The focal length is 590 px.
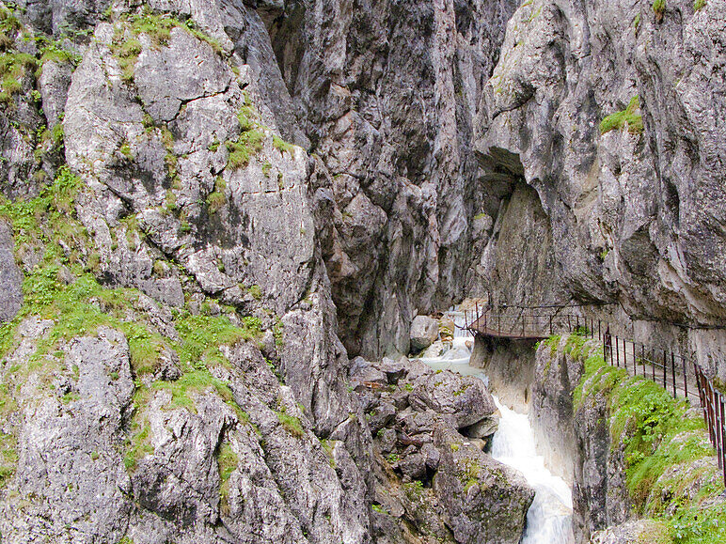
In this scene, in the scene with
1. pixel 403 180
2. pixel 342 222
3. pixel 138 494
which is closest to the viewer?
pixel 138 494

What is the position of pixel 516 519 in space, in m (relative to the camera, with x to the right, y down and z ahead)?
(4.31, 6.87, 16.23)

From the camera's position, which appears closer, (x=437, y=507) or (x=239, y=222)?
(x=239, y=222)

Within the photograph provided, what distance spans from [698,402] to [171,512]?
9.27 metres

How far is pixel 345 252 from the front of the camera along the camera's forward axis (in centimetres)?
2897

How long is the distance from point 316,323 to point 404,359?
19.0 meters

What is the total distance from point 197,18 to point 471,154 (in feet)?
109

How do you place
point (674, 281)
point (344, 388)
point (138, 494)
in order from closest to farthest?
point (138, 494), point (674, 281), point (344, 388)

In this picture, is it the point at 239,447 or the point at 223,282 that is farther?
the point at 223,282

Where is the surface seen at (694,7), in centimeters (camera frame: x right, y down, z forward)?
(605, -485, 999)

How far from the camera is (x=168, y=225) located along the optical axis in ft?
43.6

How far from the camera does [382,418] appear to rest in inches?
787

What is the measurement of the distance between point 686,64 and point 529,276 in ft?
54.8

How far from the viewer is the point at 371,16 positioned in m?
30.2

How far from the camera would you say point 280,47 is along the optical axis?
2313 cm

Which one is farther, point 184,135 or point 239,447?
point 184,135

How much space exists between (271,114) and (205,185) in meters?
3.52

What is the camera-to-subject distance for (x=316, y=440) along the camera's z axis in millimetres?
12954

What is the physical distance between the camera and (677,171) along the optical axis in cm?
1101

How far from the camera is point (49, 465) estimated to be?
994 centimetres

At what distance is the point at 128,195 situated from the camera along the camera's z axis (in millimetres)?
13241

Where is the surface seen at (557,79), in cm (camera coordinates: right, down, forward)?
(823, -818, 2385)

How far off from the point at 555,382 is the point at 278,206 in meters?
10.6
